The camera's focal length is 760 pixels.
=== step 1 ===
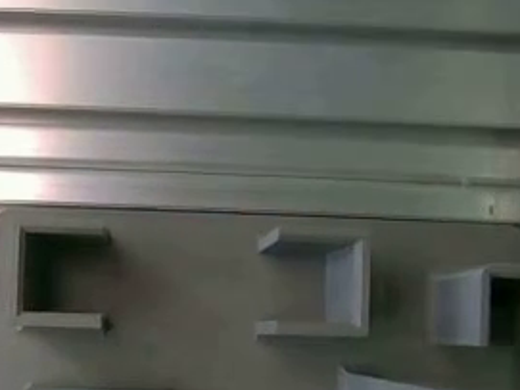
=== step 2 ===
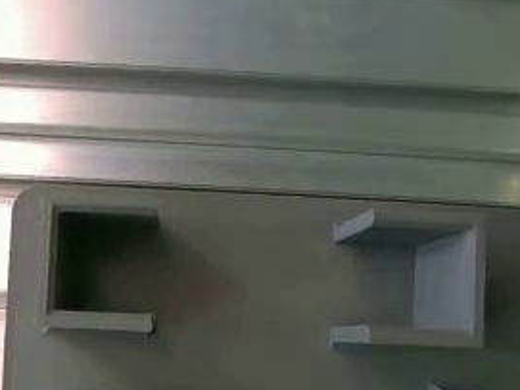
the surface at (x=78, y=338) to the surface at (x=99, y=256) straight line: 28 millimetres
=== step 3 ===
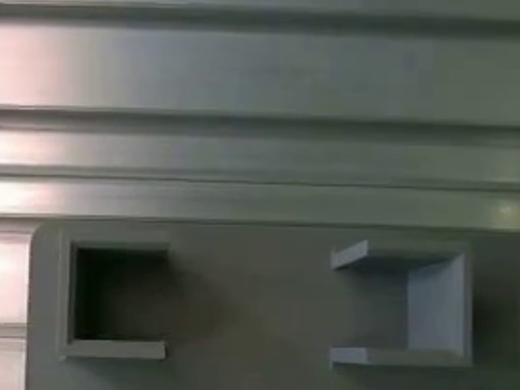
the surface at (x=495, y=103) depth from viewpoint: 308 millimetres
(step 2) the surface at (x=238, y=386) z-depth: 247 millimetres
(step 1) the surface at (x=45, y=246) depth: 290 millimetres
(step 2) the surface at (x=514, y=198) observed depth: 281 millimetres
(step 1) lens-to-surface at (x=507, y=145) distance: 343 millimetres
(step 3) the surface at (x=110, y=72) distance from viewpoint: 286 millimetres
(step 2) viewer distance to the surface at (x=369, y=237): 246 millimetres
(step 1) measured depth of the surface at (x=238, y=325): 303 millimetres
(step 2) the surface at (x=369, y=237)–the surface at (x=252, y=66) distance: 73 millimetres
